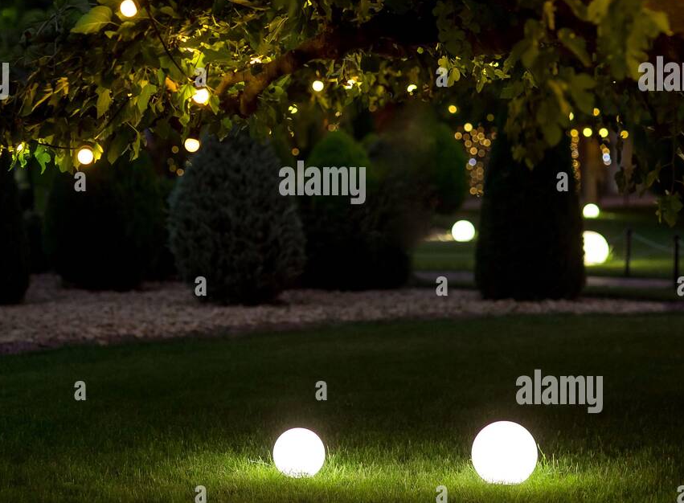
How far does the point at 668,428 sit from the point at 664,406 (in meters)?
1.05

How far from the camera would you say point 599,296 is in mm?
21166

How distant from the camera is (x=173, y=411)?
11.1 m

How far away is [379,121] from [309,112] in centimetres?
3002

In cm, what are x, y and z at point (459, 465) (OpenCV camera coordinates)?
(79, 144, 885)

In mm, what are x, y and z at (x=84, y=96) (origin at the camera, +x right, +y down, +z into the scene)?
(-1377, -828, 6974)

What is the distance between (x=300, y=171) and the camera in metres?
20.5

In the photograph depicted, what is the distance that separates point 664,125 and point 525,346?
6.48 metres

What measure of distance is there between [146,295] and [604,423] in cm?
1140

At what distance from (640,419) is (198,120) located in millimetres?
4687

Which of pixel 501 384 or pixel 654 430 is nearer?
pixel 654 430

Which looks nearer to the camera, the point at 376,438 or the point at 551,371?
the point at 376,438

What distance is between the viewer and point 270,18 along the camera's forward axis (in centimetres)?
683

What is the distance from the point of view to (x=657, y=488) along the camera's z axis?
819cm

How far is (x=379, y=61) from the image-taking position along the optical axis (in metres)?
8.87

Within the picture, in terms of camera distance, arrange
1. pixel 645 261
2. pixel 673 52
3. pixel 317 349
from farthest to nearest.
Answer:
pixel 645 261, pixel 317 349, pixel 673 52

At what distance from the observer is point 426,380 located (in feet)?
42.3

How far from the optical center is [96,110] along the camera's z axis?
279 inches

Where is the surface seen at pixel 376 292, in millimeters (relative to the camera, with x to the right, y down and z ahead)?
(564, 676, 21440)

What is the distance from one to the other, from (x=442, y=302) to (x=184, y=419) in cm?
955

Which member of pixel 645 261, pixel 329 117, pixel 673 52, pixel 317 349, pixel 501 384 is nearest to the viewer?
pixel 673 52

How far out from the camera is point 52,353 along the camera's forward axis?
14.6m

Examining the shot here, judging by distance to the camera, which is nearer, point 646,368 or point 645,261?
point 646,368
